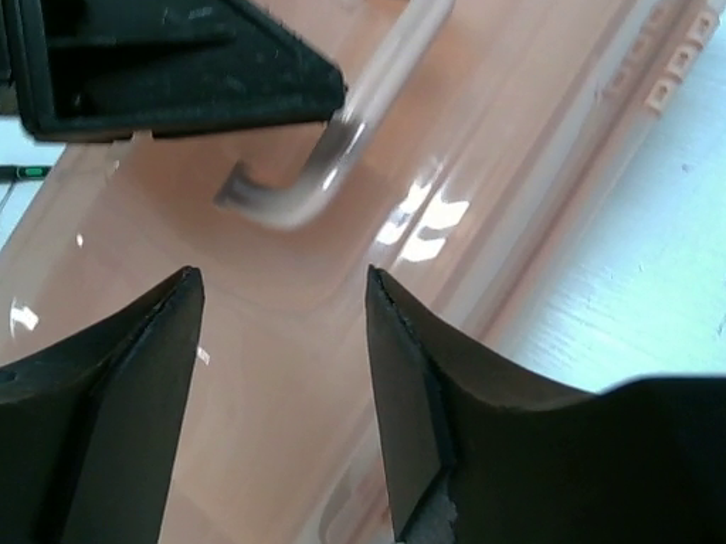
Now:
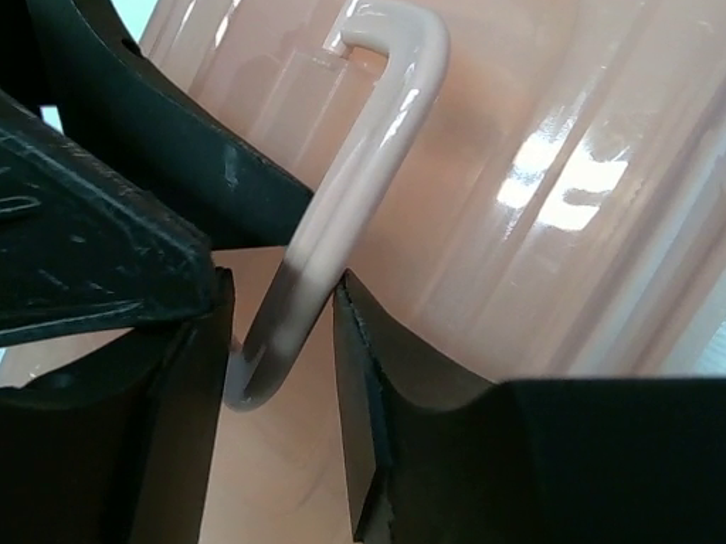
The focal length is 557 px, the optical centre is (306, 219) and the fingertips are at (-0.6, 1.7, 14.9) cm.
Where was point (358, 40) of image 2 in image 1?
out of view
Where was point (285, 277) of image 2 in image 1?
[336, 131]
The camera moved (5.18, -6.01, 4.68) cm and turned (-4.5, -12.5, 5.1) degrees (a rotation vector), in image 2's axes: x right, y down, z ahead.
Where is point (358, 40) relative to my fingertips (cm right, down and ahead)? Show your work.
Same point in image 1: out of view, so can't triangulate
Depth ~ 17.0 cm
Right of the camera = (x - centre x) * depth / focal length = (358 - 306) * 17.0 / 557 = 1.6 cm
Down from the camera = (y - centre y) * depth / focal length = (40 - 219) * 17.0 / 557 = -5.5 cm
From the fingertips = (right, down, depth) - fingertips = (1.6, -5.5, 17.0) - (-0.6, 1.7, 14.9) = (2.2, -7.2, 2.1) cm
Between the fingers? no
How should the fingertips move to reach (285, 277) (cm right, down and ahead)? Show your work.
Same point in image 1: (336, 131)
Lens distortion: small
Without the rotation = (336, 131) rotated by (4.5, 12.5, -5.1) degrees = (452, 73)
Shift in y = 73 - 277 = -204 px
Pixels from centre = 73 - 219 = -146 px
Depth = (focal length * move down - pixels from centre * move ahead) / shift = (557 * (-6.01) - (-146) * 4.68) / (-204) = (-3347.57 - (-683.28)) / (-204) = -2664.29 / (-204) = 13.1 cm
Right of the camera = (x - centre x) * depth / focal length = (285 - 306) * 13.1 / 557 = -0.5 cm
Down from the camera = (y - centre y) * depth / focal length = (277 - 219) * 13.1 / 557 = 1.4 cm
From the fingertips = (right, down, depth) - fingertips = (-0.5, 1.4, 13.1) - (-0.6, 1.7, 14.9) = (0.1, -0.3, -1.8) cm
Between the fingers? maybe
